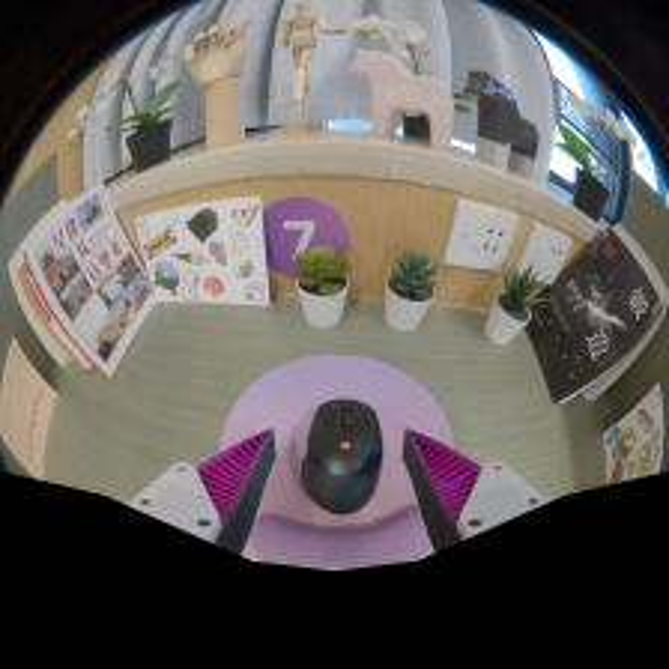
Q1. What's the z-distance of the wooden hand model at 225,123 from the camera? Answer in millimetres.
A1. 230

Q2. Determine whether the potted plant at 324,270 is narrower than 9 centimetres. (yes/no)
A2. Yes

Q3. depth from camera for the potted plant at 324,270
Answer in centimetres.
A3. 28.1

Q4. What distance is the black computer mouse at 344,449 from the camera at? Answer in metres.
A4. 0.190

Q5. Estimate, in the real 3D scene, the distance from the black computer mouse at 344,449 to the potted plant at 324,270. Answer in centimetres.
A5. 18.5

